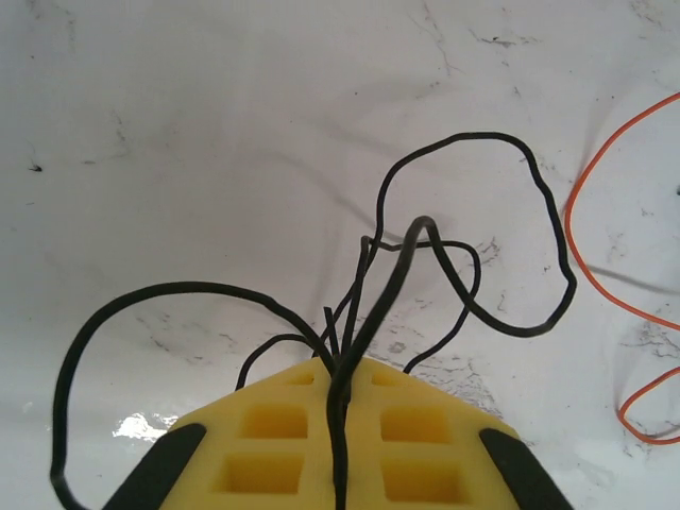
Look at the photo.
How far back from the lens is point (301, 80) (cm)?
about 12.2 cm
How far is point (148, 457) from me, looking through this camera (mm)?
about 57 mm
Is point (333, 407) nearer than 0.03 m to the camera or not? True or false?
false
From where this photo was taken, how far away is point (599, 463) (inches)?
about 6.6 in
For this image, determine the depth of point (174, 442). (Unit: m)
about 0.060 m
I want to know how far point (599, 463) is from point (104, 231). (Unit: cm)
about 20.2 cm
